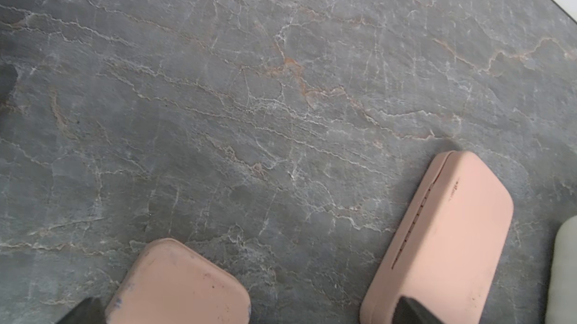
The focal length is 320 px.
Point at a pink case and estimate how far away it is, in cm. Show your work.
Position in the image: (448, 245)
Endpoints: (392, 238), (491, 284)
Size in the image = √((491 − 392)² + (284 − 238)²) = 109 px
Physical size ≈ 7.9 cm
Depth = focal length × physical size / size in the image = 320 × 7.9 / 109 = 23.2 cm
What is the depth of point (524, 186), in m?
0.322
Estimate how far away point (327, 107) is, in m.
0.253
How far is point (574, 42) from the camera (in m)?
0.411
